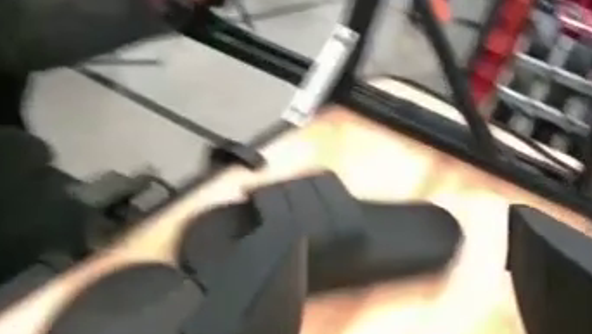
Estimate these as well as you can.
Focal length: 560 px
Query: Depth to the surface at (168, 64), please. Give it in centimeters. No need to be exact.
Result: The surface at (168, 64) sits about 269 centimeters away.
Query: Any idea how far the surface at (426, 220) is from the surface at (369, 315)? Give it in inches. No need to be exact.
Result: Somewhere around 5 inches.
